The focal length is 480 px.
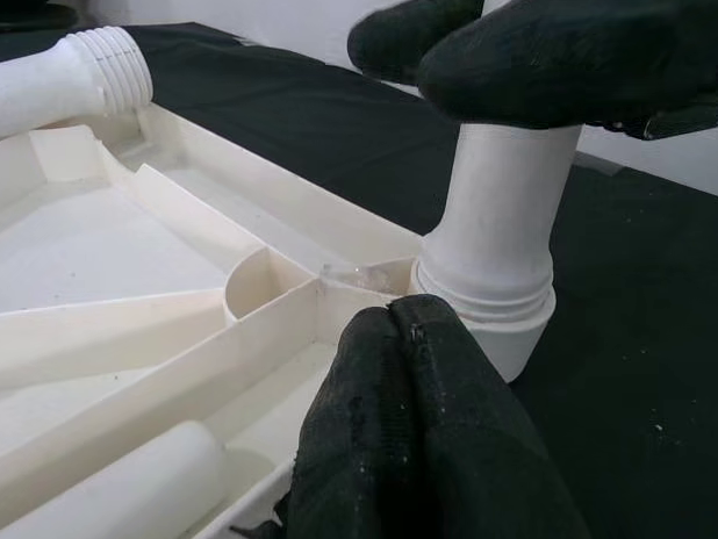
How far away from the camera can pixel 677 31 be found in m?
0.080

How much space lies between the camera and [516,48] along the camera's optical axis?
0.085 meters

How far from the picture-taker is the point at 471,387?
0.210ft

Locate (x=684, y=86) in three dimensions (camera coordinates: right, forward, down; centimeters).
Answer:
(6.0, 8.5, -3.4)

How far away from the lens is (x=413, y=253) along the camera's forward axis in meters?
0.203

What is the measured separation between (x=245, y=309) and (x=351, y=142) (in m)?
0.222

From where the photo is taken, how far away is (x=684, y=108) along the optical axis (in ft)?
0.300

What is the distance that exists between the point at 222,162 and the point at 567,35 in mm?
239

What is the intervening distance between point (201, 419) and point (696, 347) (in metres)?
0.214

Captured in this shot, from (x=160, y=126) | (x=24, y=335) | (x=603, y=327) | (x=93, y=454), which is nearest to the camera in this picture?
(x=93, y=454)

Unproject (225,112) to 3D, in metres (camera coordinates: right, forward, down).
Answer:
(-0.112, 0.402, -0.133)

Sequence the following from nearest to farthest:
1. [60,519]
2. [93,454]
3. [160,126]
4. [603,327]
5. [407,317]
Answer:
[407,317]
[60,519]
[93,454]
[603,327]
[160,126]

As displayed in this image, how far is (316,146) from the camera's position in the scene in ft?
1.168

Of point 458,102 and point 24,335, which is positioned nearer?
point 458,102

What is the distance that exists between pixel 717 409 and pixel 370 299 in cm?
14.8

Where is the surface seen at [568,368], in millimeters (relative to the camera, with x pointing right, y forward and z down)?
(89, 198, 42)

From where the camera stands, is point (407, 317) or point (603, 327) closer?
point (407, 317)

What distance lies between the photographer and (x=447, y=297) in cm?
16.7

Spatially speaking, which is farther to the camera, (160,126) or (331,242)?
(160,126)

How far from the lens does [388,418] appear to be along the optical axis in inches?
2.42

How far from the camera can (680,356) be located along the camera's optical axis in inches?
8.16

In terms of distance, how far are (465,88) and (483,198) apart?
0.196 ft

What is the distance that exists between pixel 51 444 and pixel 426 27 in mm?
147
